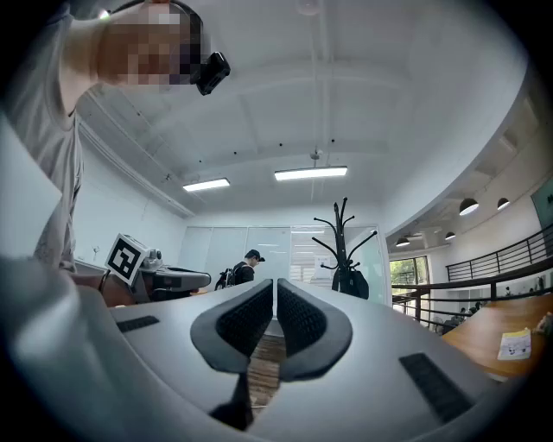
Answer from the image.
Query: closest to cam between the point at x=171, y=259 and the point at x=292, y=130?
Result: point at x=292, y=130
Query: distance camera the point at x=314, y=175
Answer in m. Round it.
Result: 2.1
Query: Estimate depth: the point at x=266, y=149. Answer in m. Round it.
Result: 2.7
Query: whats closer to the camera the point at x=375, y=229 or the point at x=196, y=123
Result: point at x=196, y=123
